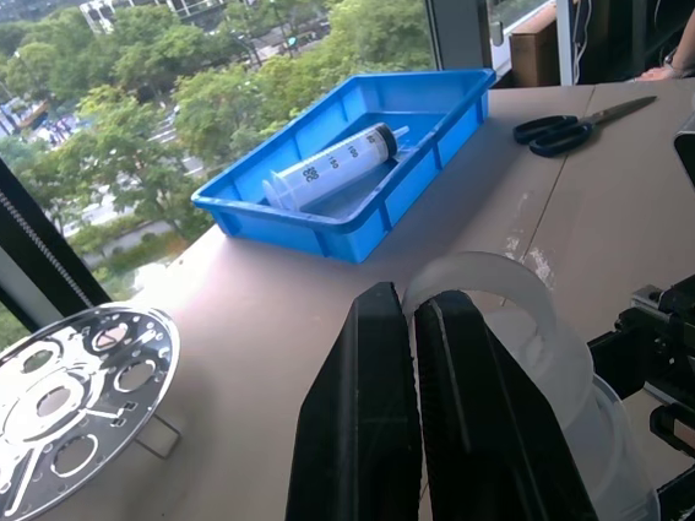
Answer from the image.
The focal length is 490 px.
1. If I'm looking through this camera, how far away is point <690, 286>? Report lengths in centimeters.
13.2 centimeters.
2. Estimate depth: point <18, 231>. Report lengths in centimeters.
52.2 centimeters.
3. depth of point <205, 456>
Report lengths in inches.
12.8 inches.
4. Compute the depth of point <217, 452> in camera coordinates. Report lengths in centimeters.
32.5 centimeters.
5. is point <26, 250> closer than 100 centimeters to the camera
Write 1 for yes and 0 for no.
1
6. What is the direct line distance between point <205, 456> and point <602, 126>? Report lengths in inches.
19.4 inches.
